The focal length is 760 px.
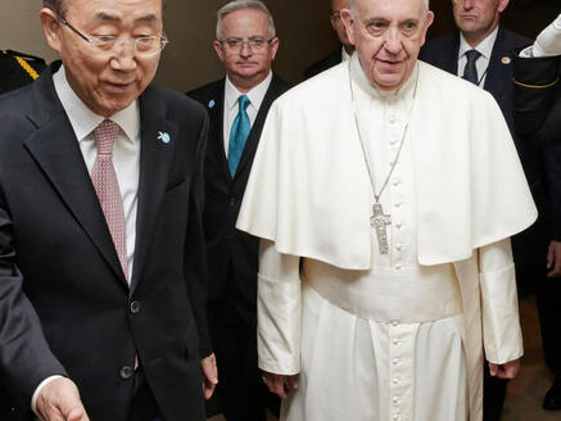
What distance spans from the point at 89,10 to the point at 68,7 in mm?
47

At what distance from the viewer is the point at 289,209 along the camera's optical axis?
7.77ft

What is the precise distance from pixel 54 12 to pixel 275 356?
1.34 m

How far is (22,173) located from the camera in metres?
1.65

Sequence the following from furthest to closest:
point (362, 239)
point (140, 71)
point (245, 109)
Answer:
1. point (245, 109)
2. point (362, 239)
3. point (140, 71)

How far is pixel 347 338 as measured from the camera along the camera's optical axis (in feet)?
7.87

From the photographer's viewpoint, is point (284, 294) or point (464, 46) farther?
point (464, 46)

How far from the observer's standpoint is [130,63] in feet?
5.28

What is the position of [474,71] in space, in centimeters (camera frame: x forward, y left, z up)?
(325, -84, 61)

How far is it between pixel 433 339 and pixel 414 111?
0.71m

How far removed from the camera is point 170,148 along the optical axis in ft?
6.12

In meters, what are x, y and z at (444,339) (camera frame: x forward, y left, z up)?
(2.35, -0.52, -0.41)

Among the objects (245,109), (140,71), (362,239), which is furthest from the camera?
(245,109)

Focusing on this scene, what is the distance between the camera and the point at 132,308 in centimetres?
176

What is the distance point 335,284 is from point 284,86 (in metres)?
1.22

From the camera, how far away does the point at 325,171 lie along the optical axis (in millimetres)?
2327

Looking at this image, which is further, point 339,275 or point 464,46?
point 464,46

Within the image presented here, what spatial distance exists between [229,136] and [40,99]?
5.27 ft

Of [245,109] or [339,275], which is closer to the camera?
[339,275]

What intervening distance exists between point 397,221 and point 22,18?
2057 millimetres

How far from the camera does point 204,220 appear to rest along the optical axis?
3.28 m

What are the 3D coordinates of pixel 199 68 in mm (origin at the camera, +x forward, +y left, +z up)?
(4076, 424, 752)

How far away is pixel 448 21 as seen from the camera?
5.87m
